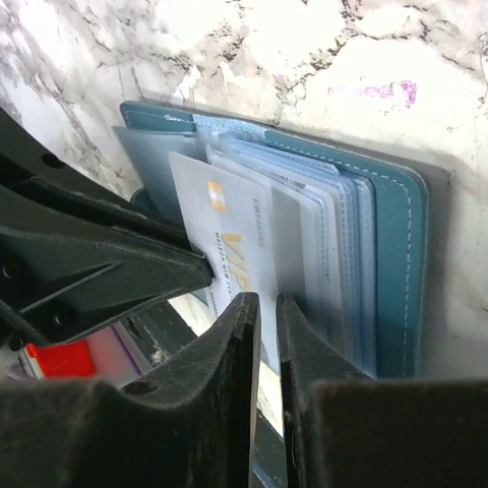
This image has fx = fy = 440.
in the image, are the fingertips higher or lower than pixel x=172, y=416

higher

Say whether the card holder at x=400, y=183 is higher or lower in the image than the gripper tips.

higher

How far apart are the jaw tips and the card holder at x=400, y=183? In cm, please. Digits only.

6.7

